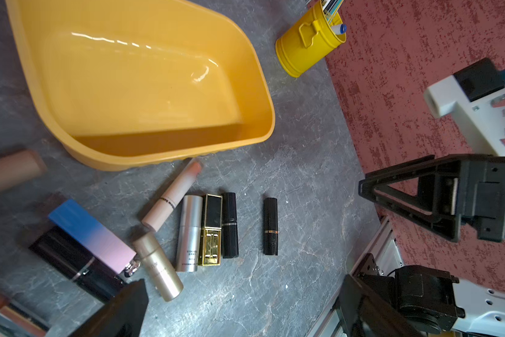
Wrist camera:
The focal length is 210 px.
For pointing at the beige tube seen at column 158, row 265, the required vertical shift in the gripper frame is down.
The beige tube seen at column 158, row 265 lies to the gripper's left.
